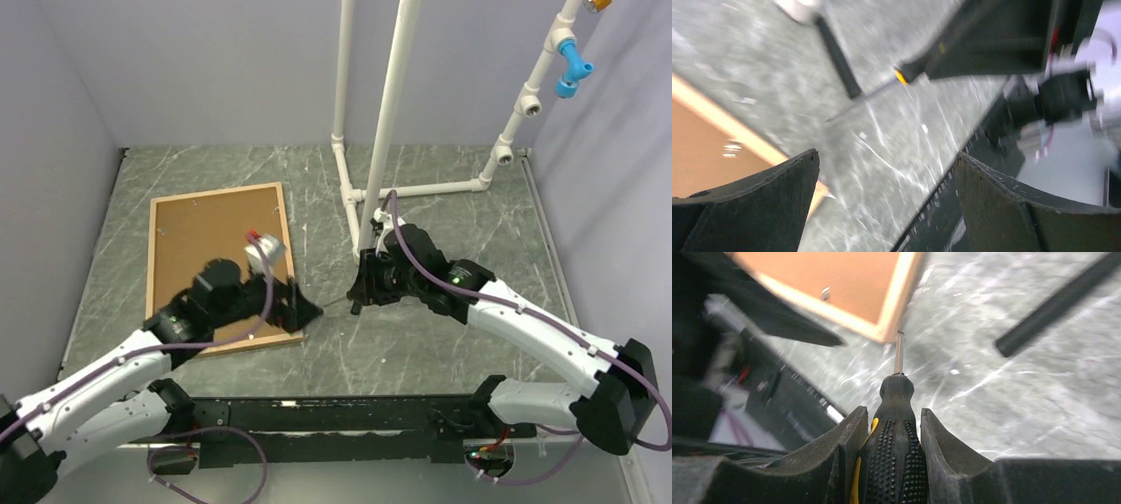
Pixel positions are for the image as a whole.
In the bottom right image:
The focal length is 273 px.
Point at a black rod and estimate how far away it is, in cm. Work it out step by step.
Position in the image: (1067, 297)
Edge pixels: (1059, 289), (1073, 306)
Apparent span = √((1073 - 1059)² + (306 - 289)²) = 22 px
Actual span ≈ 1.8 cm
Depth = focal length × actual span / apparent span = 273 × 1.8 / 22 = 22.3 cm
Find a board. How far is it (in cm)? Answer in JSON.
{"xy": [821, 260], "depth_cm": 35.5}
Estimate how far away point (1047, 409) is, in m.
0.259
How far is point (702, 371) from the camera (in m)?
0.194
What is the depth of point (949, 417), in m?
0.306
